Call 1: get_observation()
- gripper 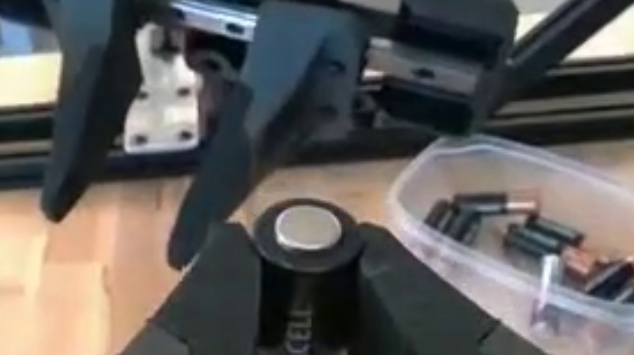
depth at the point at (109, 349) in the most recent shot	393 mm.
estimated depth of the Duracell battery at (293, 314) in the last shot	97 mm.
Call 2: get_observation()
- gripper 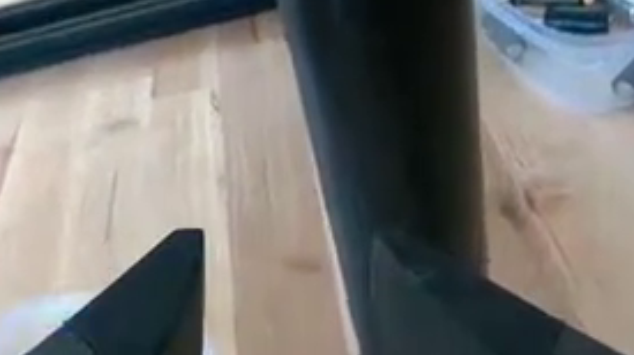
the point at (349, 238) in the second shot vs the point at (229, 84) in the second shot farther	The point at (229, 84) in the second shot.
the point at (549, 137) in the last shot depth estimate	357 mm.
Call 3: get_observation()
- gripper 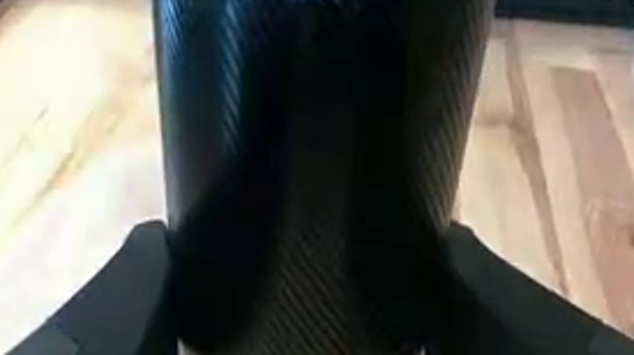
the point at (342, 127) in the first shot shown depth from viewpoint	238 mm.
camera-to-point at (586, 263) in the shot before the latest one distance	301 mm.
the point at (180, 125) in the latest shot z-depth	82 mm.
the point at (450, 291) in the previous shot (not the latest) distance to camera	86 mm.
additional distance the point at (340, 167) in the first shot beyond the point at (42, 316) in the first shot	103 mm.
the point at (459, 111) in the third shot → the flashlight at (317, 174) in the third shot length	18 mm.
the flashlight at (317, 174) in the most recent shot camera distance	78 mm.
